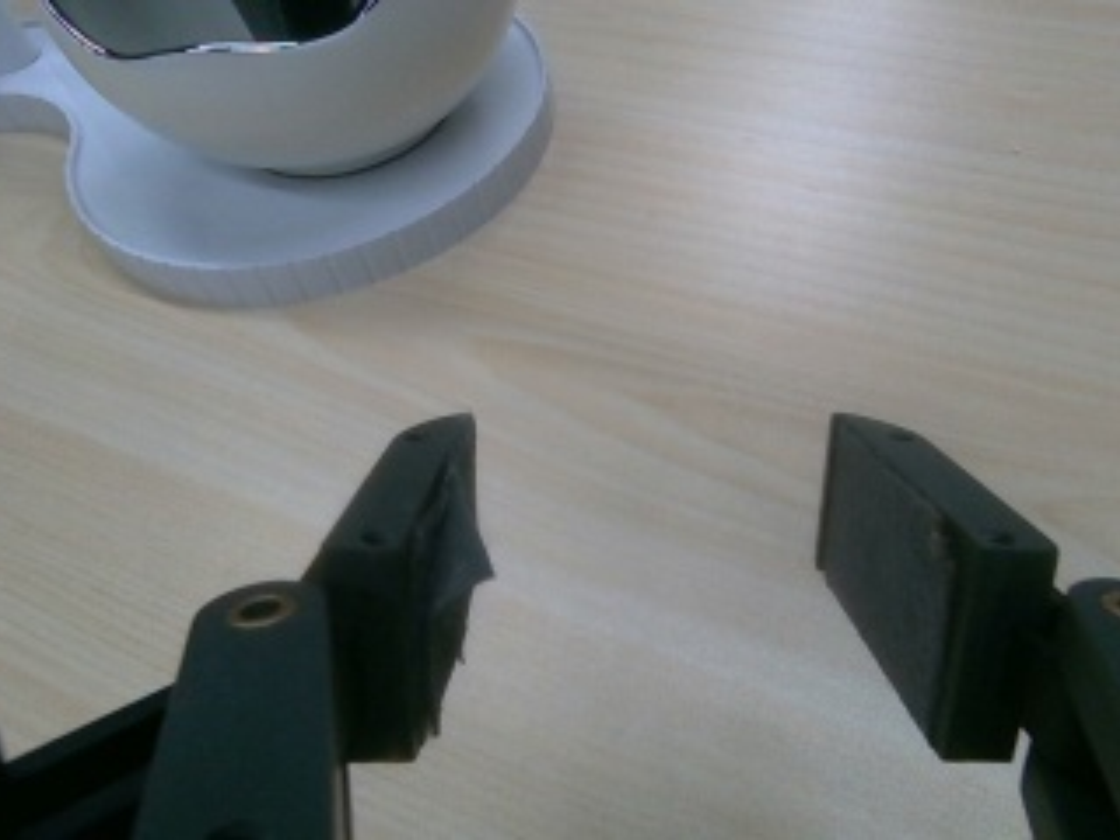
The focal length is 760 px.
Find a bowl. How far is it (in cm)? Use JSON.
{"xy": [295, 85], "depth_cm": 18.5}
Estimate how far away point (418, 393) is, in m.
0.198
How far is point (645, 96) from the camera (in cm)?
26.3
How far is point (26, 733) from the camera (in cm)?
15.8
